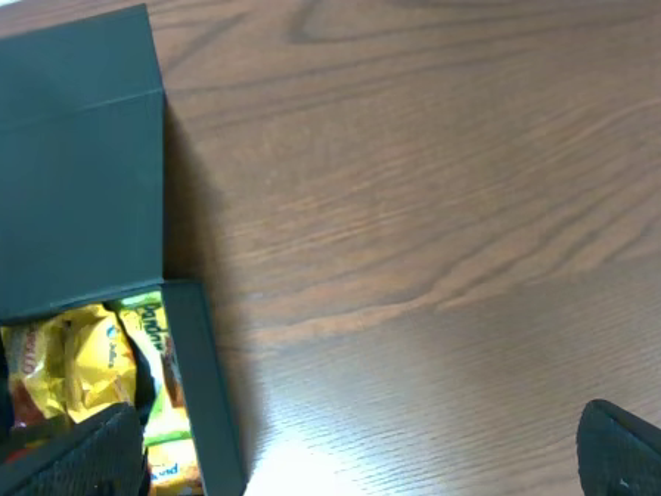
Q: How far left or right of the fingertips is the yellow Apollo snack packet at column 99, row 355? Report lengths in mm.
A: Maybe 196 mm to the left.
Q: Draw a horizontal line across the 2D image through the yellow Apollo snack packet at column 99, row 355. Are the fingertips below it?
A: Yes.
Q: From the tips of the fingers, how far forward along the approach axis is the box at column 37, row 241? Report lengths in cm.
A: 25.1 cm along the approach axis.
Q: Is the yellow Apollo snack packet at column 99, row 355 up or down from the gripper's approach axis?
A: It's down.
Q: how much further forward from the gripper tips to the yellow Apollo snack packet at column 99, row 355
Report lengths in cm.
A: About 23.1 cm, forward only.
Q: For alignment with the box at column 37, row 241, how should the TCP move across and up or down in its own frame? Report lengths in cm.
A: It's 23.3 cm to the left and 5.9 cm down in the gripper's frame.
